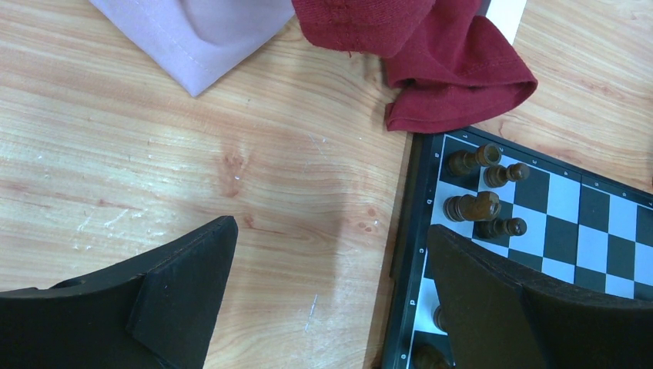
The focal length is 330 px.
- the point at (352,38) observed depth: 0.110m.
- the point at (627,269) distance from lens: 0.260m.
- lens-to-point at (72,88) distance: 0.174m.
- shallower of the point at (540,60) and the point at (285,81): The point at (285,81).
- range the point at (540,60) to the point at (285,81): 0.224m.
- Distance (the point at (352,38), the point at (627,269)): 0.296m.
